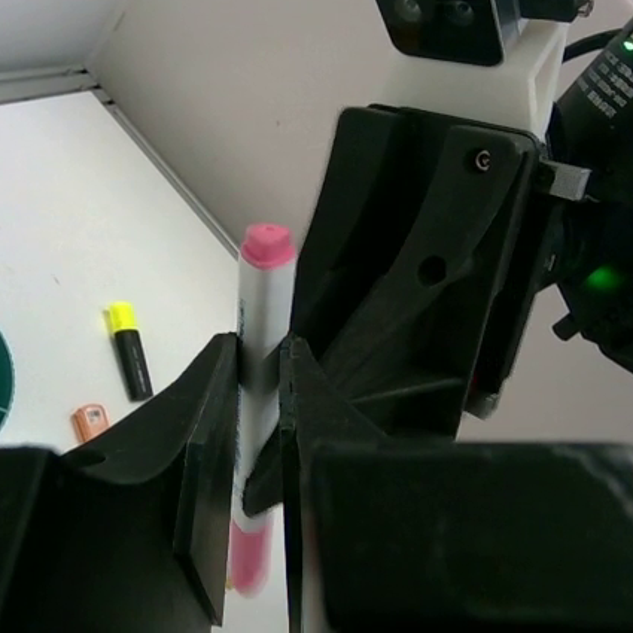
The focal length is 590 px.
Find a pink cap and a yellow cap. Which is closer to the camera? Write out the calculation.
Pink cap: pixel (268, 249), depth ≈ 13.0 cm
Yellow cap: pixel (119, 312), depth ≈ 61.2 cm
Depths: 13.0 < 61.2
Closer to the camera: pink cap
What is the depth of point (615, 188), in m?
0.225
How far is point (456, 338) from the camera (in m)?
0.185
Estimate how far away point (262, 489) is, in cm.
15.7
